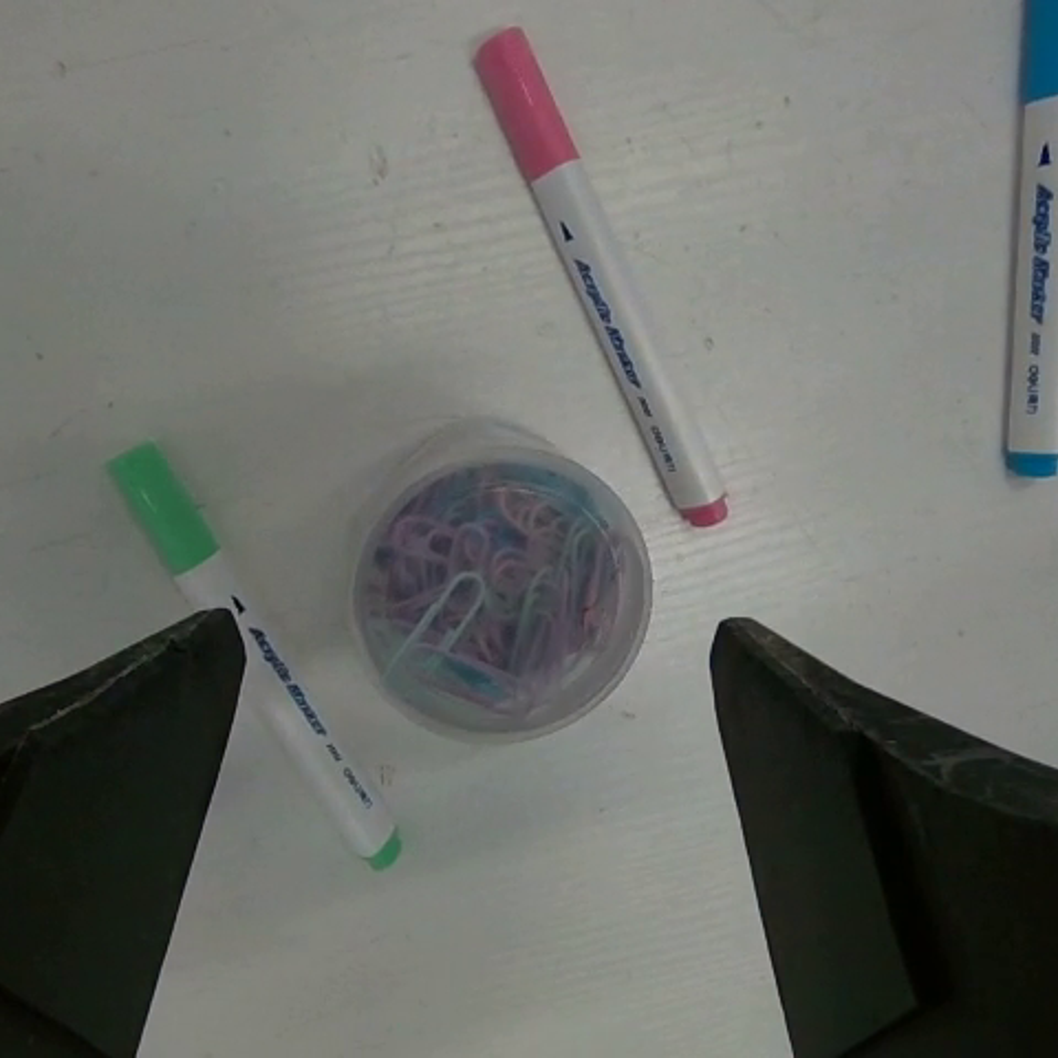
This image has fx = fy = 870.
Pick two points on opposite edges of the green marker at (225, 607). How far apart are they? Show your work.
Physical size ≈ 12.3 cm
Edge pixels: (127, 453), (390, 866)
Size in the image = √((390 - 127)² + (866 - 453)²) = 490 px
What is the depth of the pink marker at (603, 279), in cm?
20.6
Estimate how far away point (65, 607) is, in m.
0.209
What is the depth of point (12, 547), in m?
0.205
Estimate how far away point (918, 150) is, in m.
0.210
